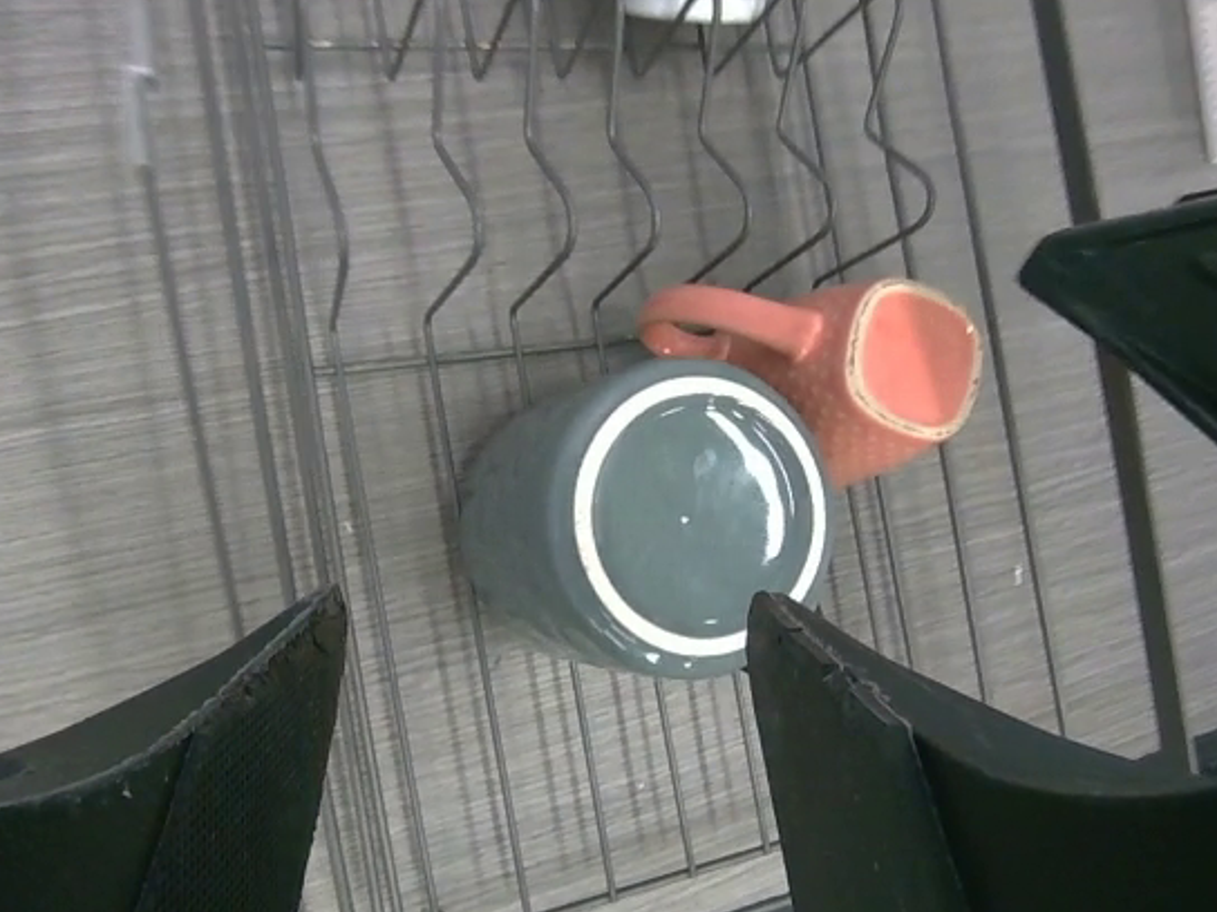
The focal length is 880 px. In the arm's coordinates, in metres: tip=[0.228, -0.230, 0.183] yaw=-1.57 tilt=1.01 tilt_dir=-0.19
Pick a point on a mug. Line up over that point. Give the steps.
Mug: at (649, 497)
Going straight down, the gripper lands at: (422, 608)
Gap right in the picture ≈ 0.041 m
Gap up in the picture ≈ 0.028 m
Picture right, in the arm's axes = (cos(yaw), sin(yaw)) = (cos(-1.57), sin(-1.57)) = (0.001, -1.000)
Picture up, in the arm's axes = (-sin(yaw), cos(yaw)) = (1.000, 0.001)
Move = gap right × picture right + gap up × picture up = 0.041 × (0.001, -1.000) + 0.028 × (1.000, 0.001) = (0.028, -0.041) m
Goal = tip + move = (0.228, -0.230) + (0.028, -0.041) = (0.256, -0.271) m
Length of the move = √(0.028² + (-0.041)²) = 0.050 m
Lined up before the move (within 0.02 m)? 0.050 ≥ 0.02, so no
